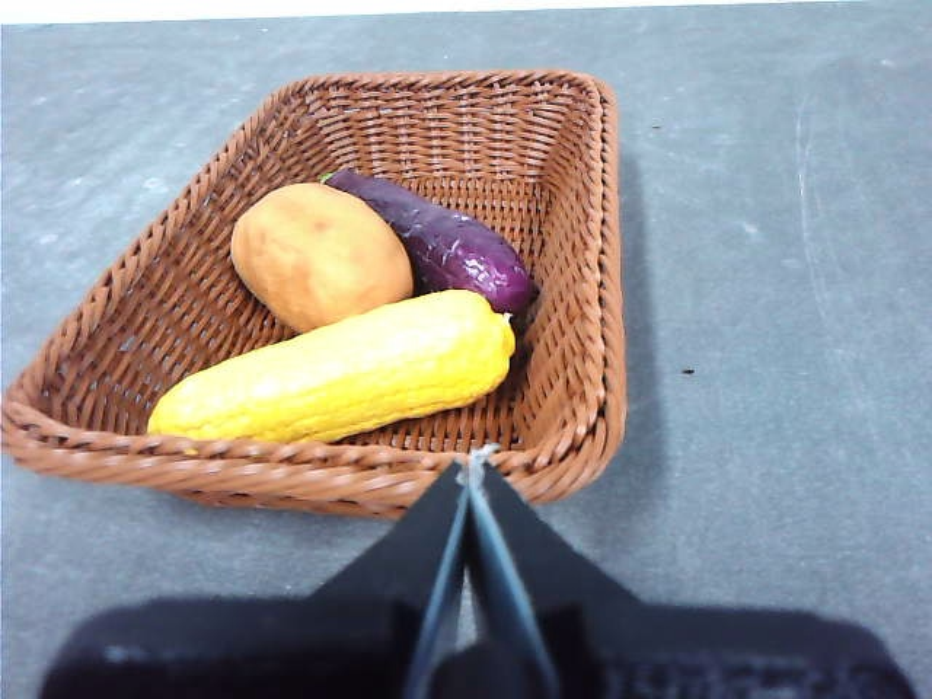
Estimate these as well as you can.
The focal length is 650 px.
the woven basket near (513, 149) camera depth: 383mm
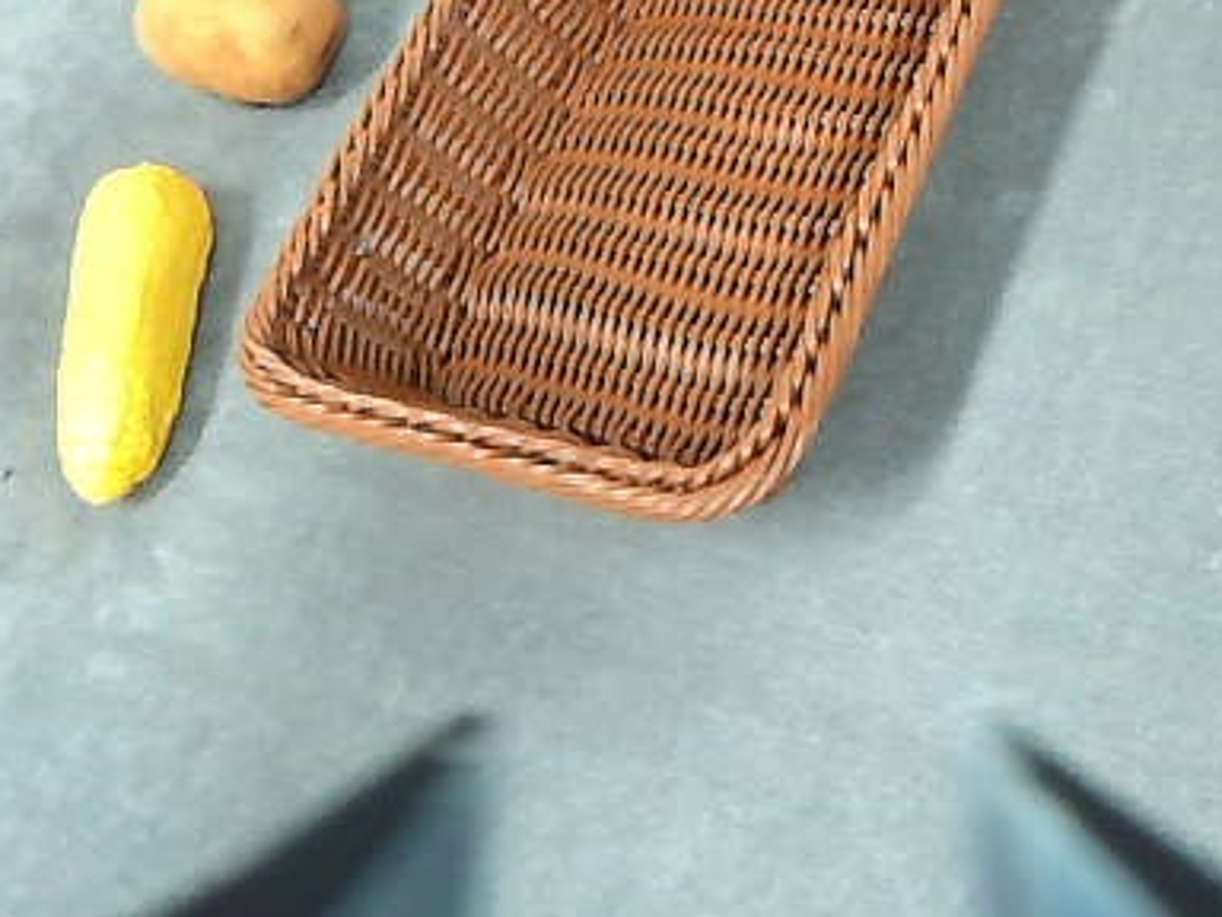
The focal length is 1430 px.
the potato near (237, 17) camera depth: 536mm
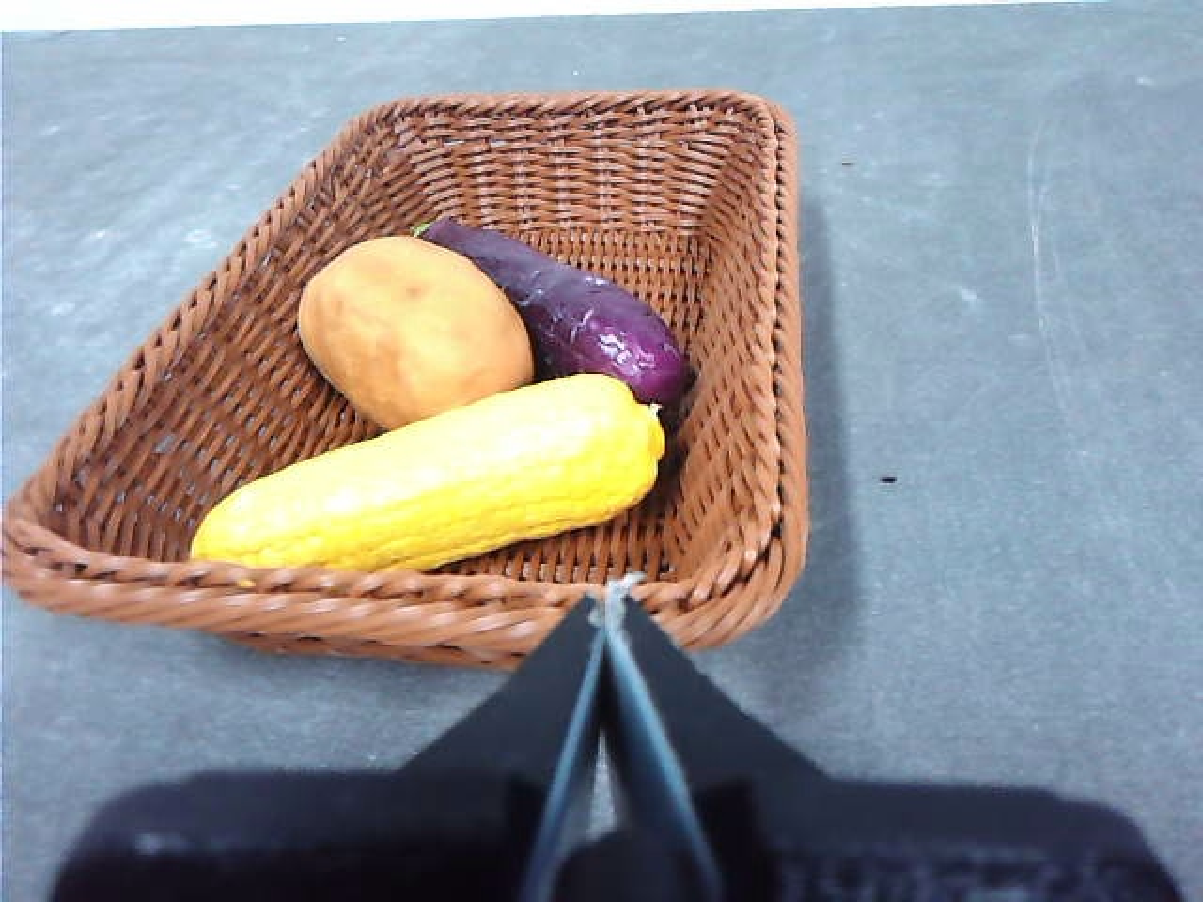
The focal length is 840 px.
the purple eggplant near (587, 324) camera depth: 268mm
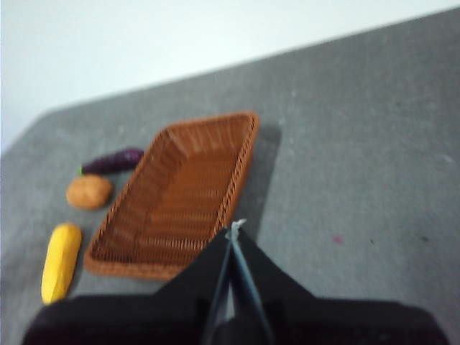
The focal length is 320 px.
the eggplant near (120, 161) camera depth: 616mm
